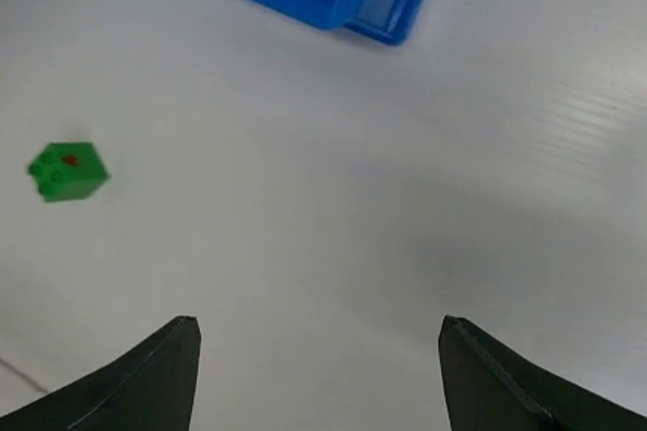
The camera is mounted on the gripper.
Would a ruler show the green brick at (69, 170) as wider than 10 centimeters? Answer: Nope.
